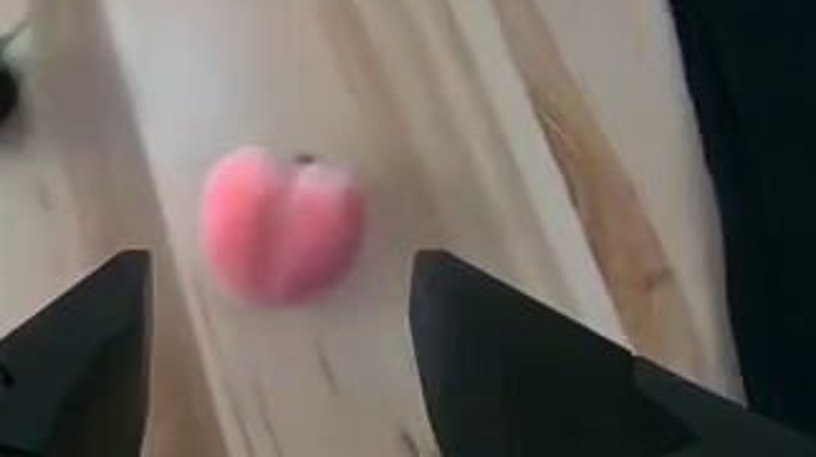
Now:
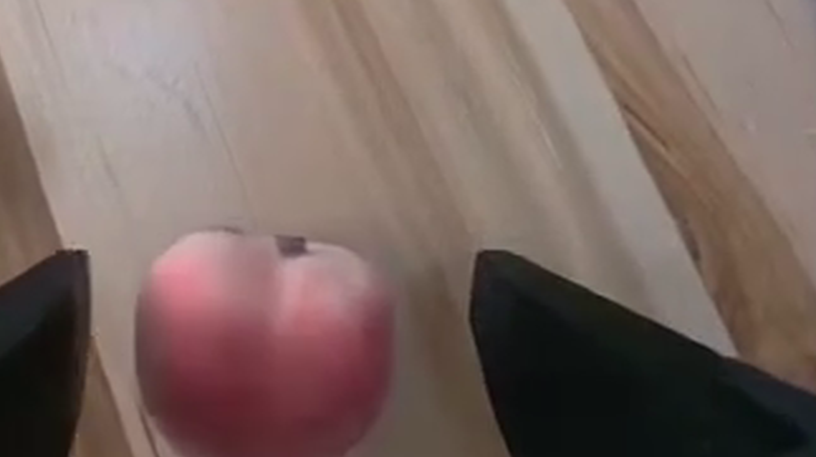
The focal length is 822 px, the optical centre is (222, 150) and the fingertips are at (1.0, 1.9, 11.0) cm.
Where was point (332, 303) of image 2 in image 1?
[326, 200]
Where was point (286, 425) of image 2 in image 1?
[290, 272]
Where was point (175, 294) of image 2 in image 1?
[225, 186]
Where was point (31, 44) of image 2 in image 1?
[135, 28]
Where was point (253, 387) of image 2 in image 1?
[271, 247]
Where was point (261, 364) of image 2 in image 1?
[277, 234]
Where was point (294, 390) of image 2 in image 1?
[297, 251]
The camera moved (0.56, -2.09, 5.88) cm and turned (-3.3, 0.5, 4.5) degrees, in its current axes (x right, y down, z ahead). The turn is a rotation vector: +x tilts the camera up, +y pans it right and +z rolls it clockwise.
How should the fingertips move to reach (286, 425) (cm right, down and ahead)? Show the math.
In image 1: (290, 272)
Lens distortion: small
Corrected for the turn = (290, 272) rotated by (3.3, -0.5, -4.5) degrees = (290, 219)
Shift in y = 219 - 425 = -206 px
Pixels from centre = 219 - 150 = 69 px
Depth = (focal length × move down - pixels from centre × move ahead) / shift = (822 × (-2.09) - 69 × 5.88) / (-206) = (-1717.98 - 405.72) / (-206) = -2123.7 / (-206) = 10.3 cm
Right of the camera = (x - centre x) × depth / focal length = (286 - 222) × 10.3 / 822 = 0.8 cm
Down from the camera = (y - centre y) × depth / focal length = (425 - 150) × 10.3 / 822 = 3.4 cm
From the fingertips = (right, down, depth) - fingertips = (0.8, 3.4, 10.3) - (1.0, 1.9, 11.0) = (-0.2, 1.5, -0.7) cm
Between the fingers? maybe
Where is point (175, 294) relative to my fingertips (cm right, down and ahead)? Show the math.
In image 1: (225, 186)
Lens distortion: small
Corrected for the turn = (225, 186) rotated by (3.3, -0.5, -4.5) degrees = (219, 139)
Shift in y = 139 - 294 = -155 px
Pixels from centre = 139 - 150 = -11 px
Depth = (focal length × move down - pixels from centre × move ahead) / shift = (822 × (-2.09) - (-11) × 5.88) / (-155) = (-1717.98 - (-64.68)) / (-155) = -1653.3 / (-155) = 10.7 cm
Right of the camera = (x - centre x) × depth / focal length = (175 - 222) × 10.7 / 822 = -0.6 cm
Down from the camera = (y - centre y) × depth / focal length = (294 - 150) × 10.7 / 822 = 1.9 cm
From the fingertips = (right, down, depth) - fingertips = (-0.6, 1.9, 10.7) - (1.0, 1.9, 11.0) = (-1.6, 0.0, -0.3) cm
Between the fingers? yes
